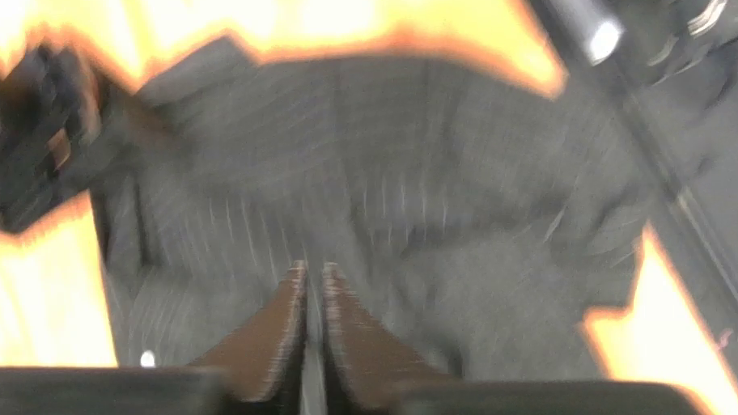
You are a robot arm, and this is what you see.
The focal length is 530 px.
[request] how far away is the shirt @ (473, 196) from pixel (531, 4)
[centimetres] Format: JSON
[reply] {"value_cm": 11.6}
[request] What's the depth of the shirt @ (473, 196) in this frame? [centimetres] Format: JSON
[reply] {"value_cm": 32.2}
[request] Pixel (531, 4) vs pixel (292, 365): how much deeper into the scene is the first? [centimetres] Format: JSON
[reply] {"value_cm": 22.8}
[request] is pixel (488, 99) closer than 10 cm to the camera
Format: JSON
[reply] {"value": false}
